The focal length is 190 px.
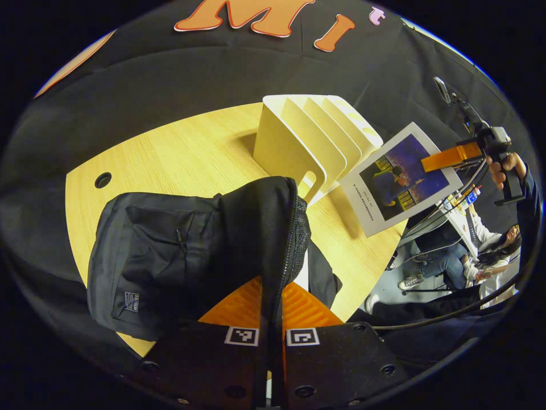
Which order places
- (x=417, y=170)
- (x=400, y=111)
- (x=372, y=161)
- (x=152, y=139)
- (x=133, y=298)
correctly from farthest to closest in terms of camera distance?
(x=400, y=111) → (x=152, y=139) → (x=372, y=161) → (x=417, y=170) → (x=133, y=298)

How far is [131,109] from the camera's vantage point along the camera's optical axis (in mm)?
325

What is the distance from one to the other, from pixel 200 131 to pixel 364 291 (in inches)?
27.47

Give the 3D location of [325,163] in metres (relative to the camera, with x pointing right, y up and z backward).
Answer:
(0.125, 0.113, -0.409)

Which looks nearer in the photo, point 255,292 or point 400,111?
point 255,292

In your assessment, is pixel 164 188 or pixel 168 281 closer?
pixel 168 281

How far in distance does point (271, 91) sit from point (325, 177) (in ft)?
1.891

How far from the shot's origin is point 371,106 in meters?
0.885

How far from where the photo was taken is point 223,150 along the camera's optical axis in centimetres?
48.4

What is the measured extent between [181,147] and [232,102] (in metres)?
0.310

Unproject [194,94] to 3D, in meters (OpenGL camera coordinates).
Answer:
(-0.246, 0.401, -0.440)

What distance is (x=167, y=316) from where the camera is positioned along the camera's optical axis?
0.195 metres

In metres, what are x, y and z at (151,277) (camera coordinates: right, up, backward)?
(-0.197, -0.132, -0.227)

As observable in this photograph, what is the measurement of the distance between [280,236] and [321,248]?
11.52 inches

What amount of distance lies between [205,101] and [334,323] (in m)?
0.692

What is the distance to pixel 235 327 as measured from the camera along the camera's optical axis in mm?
63

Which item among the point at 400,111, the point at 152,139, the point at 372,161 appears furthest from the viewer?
the point at 400,111

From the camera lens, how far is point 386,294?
118.1 centimetres

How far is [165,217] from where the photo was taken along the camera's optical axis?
275mm

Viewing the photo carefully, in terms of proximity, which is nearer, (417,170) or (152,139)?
(417,170)

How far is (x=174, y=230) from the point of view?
27.6cm

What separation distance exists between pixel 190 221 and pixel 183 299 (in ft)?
0.493

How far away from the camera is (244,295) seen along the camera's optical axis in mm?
99
